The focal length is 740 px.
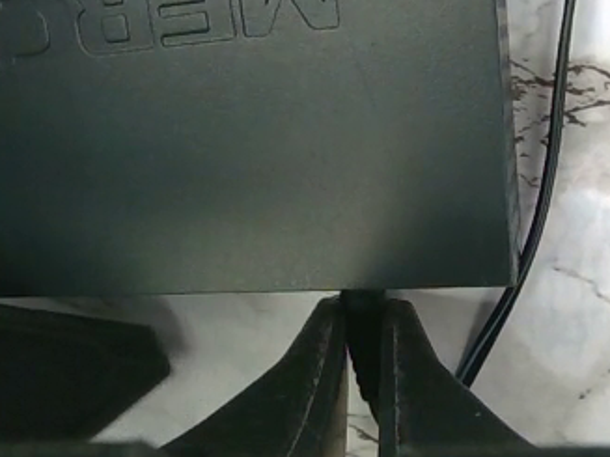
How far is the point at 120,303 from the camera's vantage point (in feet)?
0.567

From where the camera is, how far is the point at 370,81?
113 millimetres

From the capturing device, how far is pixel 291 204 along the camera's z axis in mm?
123

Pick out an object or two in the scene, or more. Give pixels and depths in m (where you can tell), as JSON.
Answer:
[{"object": "thin black cable", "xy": [554, 127]}, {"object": "small dark plug", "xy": [362, 308], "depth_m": 0.136}, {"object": "switch", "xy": [152, 34], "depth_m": 0.122}]

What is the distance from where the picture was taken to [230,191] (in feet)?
0.414

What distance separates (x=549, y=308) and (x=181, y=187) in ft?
0.241

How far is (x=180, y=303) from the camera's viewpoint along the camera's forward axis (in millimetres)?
168

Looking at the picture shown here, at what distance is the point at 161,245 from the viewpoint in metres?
0.134

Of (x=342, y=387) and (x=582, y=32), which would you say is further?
(x=582, y=32)

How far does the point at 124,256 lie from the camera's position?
0.137 metres

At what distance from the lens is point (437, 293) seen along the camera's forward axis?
147 mm

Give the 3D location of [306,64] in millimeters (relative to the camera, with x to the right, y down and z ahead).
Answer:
(0, -26, 115)

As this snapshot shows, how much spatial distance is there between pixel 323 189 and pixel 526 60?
45mm

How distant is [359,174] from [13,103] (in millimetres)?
63

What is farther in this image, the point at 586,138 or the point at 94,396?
the point at 94,396

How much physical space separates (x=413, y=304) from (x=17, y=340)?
0.073 meters

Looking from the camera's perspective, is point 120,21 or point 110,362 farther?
point 110,362

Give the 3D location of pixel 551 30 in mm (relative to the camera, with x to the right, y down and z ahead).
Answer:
(44, -36, 127)
